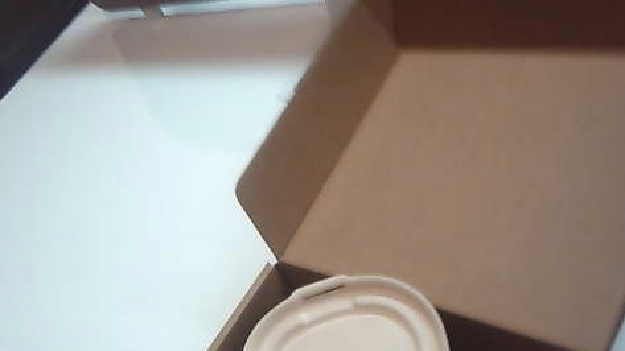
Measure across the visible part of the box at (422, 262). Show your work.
Real span ≈ 20.8 cm
Opposite edges: (239, 182), (609, 345)
Apparent span = √((609 − 239)² + (345 − 182)²) = 404 px
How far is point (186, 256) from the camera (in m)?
0.515
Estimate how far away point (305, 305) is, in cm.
34.8
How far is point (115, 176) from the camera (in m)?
0.638
